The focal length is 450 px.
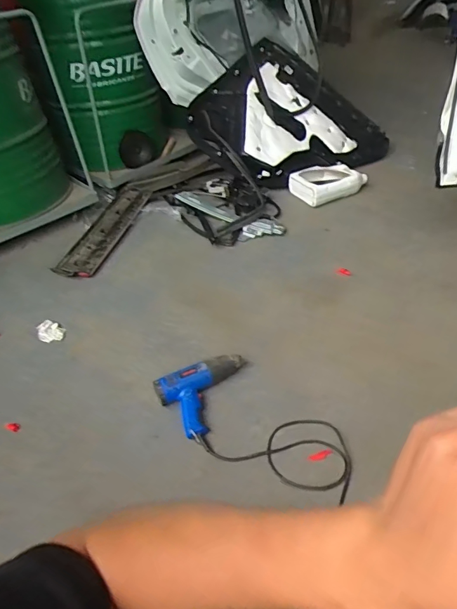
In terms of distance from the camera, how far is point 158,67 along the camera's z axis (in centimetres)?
202.7

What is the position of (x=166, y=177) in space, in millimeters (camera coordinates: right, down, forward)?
(-296, -608, 2134)

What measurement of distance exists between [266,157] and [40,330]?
1.23m

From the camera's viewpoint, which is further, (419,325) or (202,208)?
(202,208)

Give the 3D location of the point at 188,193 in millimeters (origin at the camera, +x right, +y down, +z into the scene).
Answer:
(-180, -505, 2026)

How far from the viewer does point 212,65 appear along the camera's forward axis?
6.777 ft

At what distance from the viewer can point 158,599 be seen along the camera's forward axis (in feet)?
0.94

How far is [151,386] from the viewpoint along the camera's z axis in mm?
1195

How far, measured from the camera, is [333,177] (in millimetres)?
2006

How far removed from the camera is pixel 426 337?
126.8 cm

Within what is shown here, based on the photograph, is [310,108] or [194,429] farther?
[310,108]

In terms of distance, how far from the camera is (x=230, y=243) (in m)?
1.71

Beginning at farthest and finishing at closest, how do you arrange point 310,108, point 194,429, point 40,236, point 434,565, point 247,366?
point 310,108 > point 40,236 > point 247,366 > point 194,429 > point 434,565

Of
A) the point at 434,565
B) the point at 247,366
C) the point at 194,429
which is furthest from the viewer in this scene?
the point at 247,366

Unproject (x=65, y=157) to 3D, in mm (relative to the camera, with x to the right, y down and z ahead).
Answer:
(-734, -665, 2012)

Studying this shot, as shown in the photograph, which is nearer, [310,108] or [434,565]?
[434,565]

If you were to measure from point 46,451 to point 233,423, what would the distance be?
18.67 inches

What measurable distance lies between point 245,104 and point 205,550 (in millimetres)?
2062

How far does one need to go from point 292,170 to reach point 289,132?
0.20m

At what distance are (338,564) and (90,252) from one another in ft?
5.29

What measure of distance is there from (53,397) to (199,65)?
159.5 centimetres

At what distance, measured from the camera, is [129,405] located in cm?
116.9

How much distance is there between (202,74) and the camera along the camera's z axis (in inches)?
80.49
